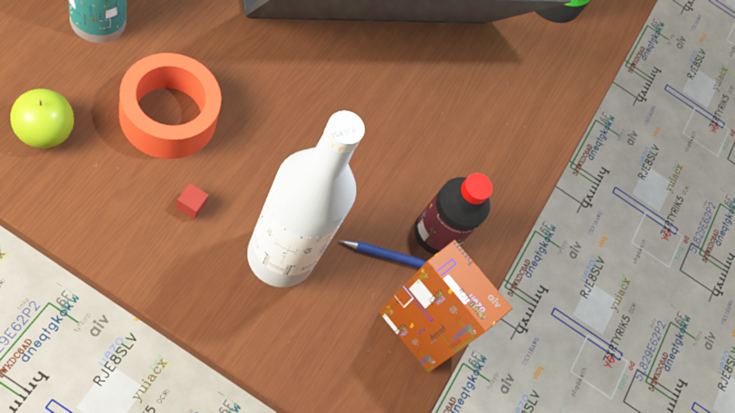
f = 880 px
[INFO] 3D dist the point at <456, 373> to the bottle @ <454, 212>: 78cm.
[INFO] the point at <495, 300> depth: 84cm.
[INFO] the pen @ <385, 253> distance from lens: 101cm.
[INFO] Euclidean the pen @ <385, 253>–the point at <495, 300>: 20cm.
